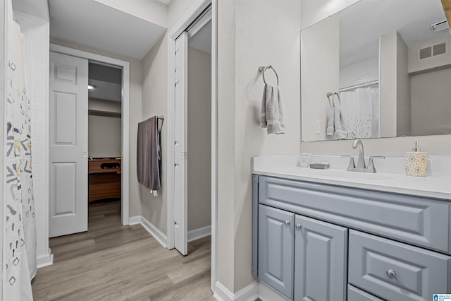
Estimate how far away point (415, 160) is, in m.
1.128
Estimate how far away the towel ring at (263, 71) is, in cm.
142.2
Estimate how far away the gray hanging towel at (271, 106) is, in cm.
134.7
